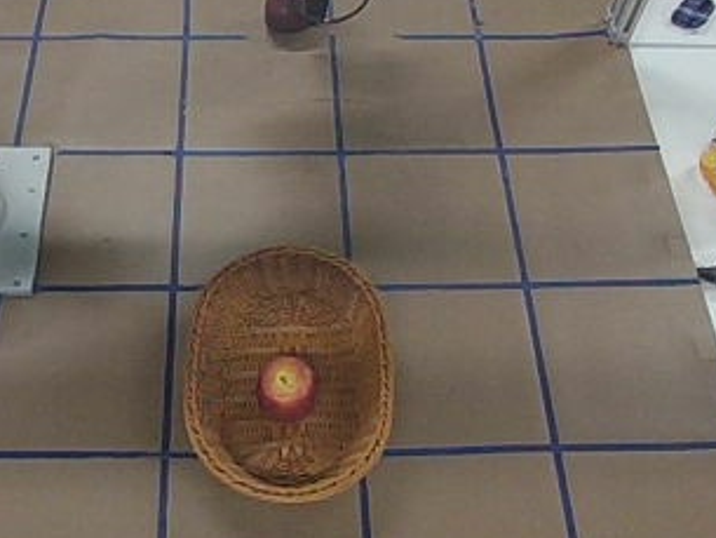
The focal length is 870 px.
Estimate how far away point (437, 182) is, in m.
1.270
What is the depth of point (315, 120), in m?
1.335
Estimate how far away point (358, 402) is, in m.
1.070
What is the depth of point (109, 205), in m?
1.257
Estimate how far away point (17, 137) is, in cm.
131.9
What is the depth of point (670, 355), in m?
1.123
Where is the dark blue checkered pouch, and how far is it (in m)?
(691, 12), 1.530 m
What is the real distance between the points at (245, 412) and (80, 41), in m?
0.723
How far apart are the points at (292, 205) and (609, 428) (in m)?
0.521
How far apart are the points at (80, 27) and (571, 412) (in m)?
0.983
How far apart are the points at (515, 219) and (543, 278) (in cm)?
10.2
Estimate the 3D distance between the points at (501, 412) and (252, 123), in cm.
58.0
